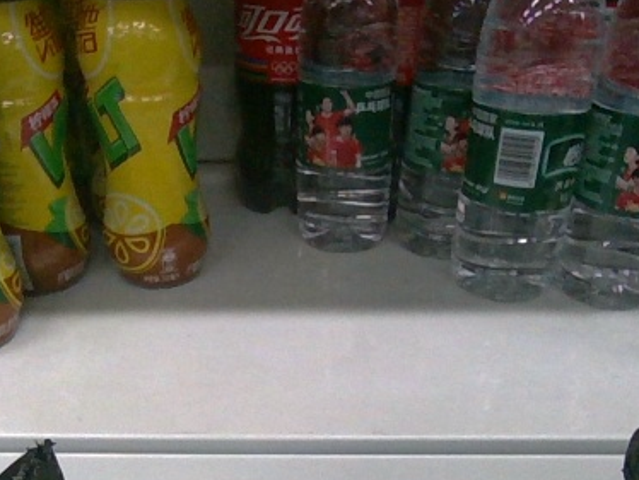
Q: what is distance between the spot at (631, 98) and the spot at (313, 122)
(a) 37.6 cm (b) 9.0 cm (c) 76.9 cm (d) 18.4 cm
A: (d) 18.4 cm
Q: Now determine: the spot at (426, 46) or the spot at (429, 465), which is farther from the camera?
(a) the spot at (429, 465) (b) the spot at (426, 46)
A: (b) the spot at (426, 46)
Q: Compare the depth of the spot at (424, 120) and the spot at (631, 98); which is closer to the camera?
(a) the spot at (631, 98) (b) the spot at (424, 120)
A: (a) the spot at (631, 98)
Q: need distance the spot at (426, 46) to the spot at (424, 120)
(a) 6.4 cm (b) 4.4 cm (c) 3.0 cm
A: (b) 4.4 cm
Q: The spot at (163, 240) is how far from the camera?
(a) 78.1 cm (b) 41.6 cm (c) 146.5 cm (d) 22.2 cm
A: (b) 41.6 cm
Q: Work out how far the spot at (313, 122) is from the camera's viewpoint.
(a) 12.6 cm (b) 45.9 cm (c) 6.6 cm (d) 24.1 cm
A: (b) 45.9 cm
